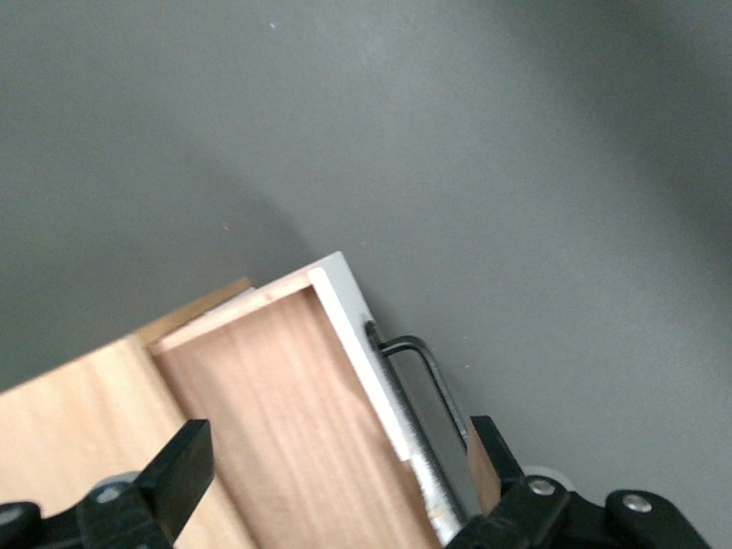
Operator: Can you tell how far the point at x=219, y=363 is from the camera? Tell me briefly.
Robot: Approximately 14.2 in.
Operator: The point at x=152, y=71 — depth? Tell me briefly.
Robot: Maybe 17.6 in.
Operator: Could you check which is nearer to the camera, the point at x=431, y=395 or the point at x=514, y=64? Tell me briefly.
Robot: The point at x=514, y=64 is closer.
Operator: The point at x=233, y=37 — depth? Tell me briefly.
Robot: Estimated at 17.0 in.
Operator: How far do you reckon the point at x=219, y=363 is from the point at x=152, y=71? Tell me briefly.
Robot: 12.2 in or so.
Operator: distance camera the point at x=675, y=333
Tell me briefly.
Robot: The depth is 17.4 in.
